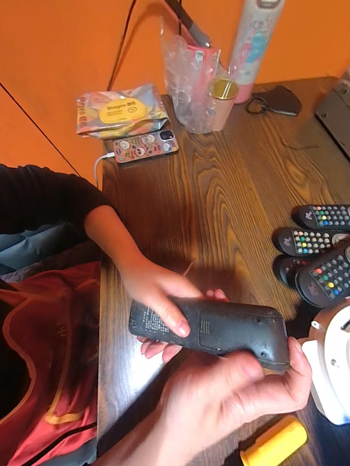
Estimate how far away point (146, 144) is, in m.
0.352
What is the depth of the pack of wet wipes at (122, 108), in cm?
37.3
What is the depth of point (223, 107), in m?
0.321
